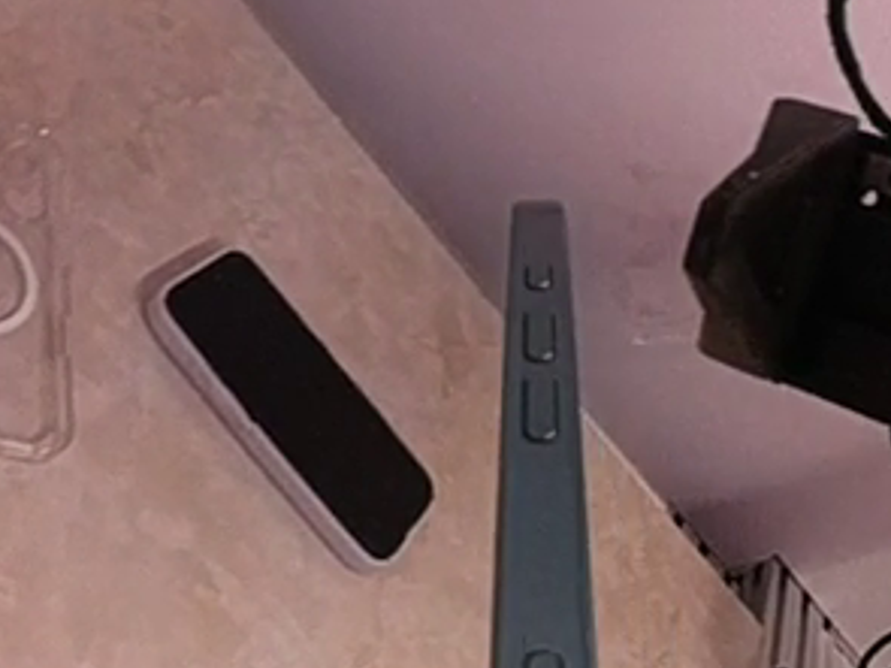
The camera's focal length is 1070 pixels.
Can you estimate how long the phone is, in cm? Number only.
15.7
